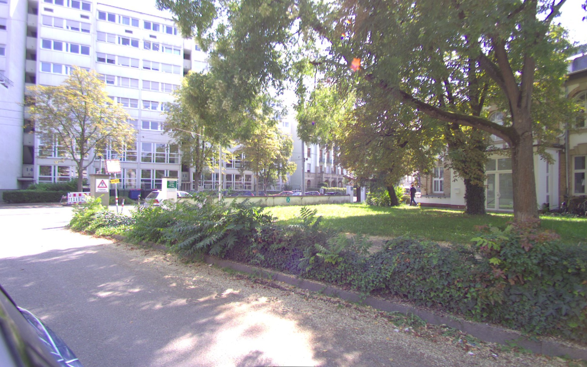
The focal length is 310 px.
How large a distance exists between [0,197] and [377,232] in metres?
39.7

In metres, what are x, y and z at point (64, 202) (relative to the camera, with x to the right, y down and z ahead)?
(-23.64, 2.09, 32.18)

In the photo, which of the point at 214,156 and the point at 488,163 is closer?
the point at 488,163

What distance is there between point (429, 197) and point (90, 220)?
23559mm

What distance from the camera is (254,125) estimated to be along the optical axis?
11.3 metres

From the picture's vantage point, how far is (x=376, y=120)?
42.5ft

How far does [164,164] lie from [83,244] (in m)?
38.8

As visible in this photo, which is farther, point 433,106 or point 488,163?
point 488,163

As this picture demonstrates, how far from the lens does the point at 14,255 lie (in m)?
6.66

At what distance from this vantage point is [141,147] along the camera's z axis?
42821 millimetres

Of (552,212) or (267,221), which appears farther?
(552,212)

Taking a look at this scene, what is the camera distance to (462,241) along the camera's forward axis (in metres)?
6.86

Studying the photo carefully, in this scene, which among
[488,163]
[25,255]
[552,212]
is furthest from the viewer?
[488,163]

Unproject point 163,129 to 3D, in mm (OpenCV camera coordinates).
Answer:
(-16251, -6640, 39458)

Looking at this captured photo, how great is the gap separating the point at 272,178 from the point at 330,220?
4590 cm

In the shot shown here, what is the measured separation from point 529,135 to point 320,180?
204 feet

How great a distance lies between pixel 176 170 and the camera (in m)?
44.5

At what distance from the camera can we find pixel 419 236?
25.3ft

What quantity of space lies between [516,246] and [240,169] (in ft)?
143

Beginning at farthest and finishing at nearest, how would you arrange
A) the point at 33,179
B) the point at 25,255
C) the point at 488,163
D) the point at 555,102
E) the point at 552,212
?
the point at 33,179 → the point at 555,102 → the point at 488,163 → the point at 552,212 → the point at 25,255

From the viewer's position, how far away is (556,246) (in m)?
5.96

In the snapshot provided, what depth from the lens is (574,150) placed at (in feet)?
55.8

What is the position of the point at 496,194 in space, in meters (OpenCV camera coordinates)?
(12.92, 0.70, 19.03)
